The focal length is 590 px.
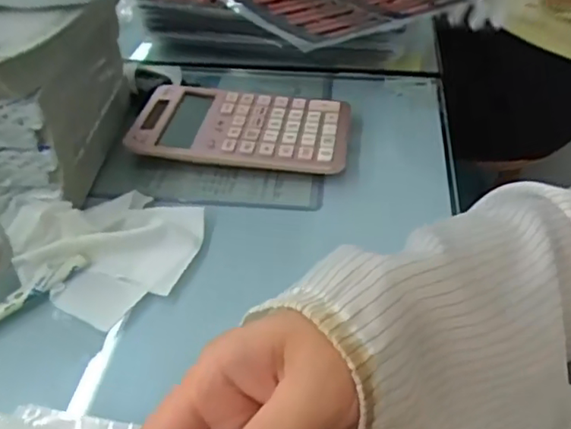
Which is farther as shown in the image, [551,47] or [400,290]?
[551,47]

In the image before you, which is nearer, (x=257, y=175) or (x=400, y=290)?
(x=400, y=290)

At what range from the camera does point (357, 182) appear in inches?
23.53

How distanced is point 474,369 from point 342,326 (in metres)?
0.07

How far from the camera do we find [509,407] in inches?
10.34

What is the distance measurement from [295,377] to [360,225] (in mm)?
434

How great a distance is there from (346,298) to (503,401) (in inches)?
3.63

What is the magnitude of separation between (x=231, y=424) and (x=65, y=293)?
189 millimetres

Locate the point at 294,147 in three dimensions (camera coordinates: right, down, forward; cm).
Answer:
(0.7, -5.2, 46.6)

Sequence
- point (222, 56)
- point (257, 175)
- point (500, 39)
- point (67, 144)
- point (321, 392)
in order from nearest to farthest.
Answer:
point (321, 392), point (67, 144), point (257, 175), point (222, 56), point (500, 39)

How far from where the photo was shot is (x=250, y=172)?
46.6cm

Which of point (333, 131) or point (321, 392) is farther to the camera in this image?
point (333, 131)

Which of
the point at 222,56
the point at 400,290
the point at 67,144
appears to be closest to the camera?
the point at 400,290

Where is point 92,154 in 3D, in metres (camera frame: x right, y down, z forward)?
(-0.149, -0.046, 0.450)

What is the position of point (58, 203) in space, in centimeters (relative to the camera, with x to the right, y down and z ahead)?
(-15.4, -0.7, 39.4)

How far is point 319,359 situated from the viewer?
20.9cm

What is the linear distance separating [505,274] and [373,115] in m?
0.30

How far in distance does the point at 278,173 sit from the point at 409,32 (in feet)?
0.70

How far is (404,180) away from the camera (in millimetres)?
606

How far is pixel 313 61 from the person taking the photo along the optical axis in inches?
23.23

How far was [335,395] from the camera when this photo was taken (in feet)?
0.68

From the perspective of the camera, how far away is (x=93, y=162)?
44.8 centimetres

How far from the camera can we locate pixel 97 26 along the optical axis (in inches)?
18.11
